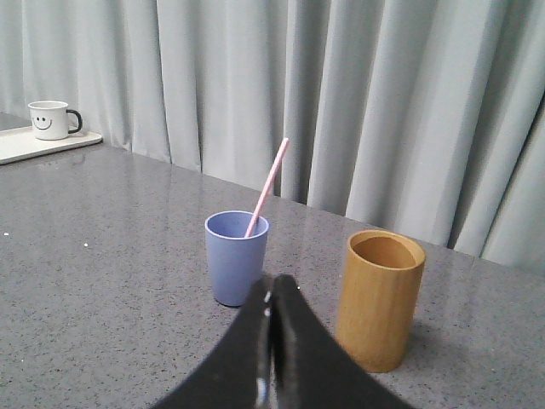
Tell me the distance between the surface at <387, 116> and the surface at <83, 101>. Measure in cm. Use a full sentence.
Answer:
Taking depth into account, the surface at <387, 116> and the surface at <83, 101> are 83.5 centimeters apart.
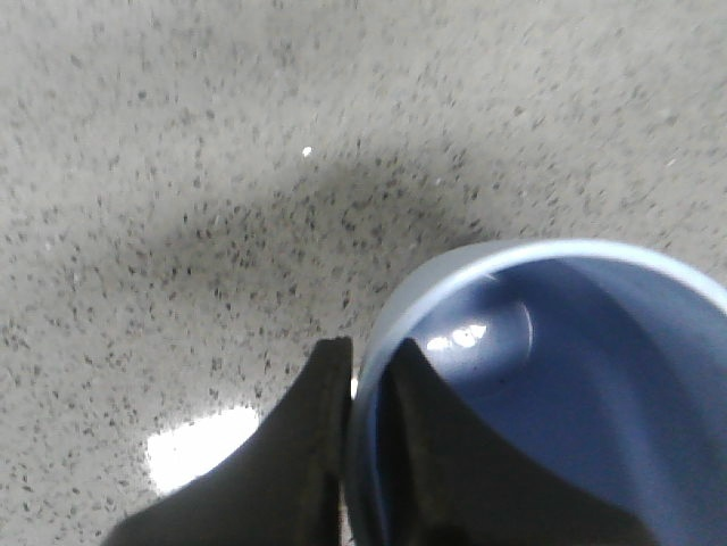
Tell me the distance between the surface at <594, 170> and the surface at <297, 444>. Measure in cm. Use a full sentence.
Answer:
Taking depth into account, the surface at <594, 170> and the surface at <297, 444> are 18.7 centimeters apart.
